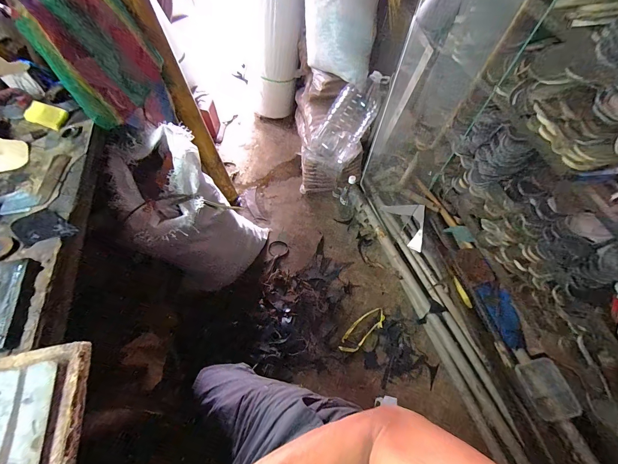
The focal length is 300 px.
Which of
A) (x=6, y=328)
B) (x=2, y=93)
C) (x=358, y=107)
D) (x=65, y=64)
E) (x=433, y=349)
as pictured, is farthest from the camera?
(x=358, y=107)

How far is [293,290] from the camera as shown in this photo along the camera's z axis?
1.35 meters

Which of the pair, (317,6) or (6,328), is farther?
(317,6)

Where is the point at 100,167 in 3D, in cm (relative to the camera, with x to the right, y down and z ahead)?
(-56.1, -17.2, 79.8)

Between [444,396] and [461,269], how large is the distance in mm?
507

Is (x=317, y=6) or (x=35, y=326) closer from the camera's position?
(x=35, y=326)

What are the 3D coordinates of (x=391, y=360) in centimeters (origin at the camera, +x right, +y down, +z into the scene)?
(33.9, 53.0, 122.0)

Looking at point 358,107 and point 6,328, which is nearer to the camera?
point 6,328

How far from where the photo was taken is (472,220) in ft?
3.99

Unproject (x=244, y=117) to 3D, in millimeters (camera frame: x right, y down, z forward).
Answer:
(-438, -770, 2001)

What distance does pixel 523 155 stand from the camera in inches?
36.36

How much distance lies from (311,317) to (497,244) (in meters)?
0.79

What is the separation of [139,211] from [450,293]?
3.839 feet

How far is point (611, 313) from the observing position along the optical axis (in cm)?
84.4

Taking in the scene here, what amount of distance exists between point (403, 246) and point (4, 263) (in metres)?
1.27

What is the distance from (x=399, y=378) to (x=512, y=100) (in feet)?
3.45

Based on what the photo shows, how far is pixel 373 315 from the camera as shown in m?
1.30

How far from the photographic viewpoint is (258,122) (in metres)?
1.98

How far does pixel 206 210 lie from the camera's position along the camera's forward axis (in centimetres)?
102.6

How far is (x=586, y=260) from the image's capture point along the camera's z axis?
0.83 metres

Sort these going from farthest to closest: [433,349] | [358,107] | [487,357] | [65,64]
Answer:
[358,107], [433,349], [487,357], [65,64]

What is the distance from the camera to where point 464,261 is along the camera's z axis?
1.29 meters

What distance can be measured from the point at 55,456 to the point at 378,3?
1.73 meters
